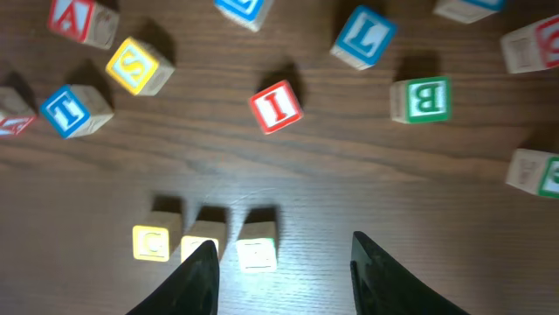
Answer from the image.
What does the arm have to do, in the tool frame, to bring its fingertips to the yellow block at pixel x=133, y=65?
The fingertips will meet the yellow block at pixel x=133, y=65 after a gripper-frame move of 10.5 centimeters to the left, 4.6 centimeters up and 14.0 centimeters forward.
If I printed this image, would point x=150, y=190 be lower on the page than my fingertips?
No.
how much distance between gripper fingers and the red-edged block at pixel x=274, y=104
Close to 13.0 centimeters.
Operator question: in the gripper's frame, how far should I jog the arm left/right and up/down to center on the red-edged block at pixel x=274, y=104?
It's 0.2 centimeters to the left and 2.0 centimeters up.
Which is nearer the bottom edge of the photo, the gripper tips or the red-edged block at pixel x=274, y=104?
The gripper tips are nearer the bottom of the photo than the red-edged block at pixel x=274, y=104.
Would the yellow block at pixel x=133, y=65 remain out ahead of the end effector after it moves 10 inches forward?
No.
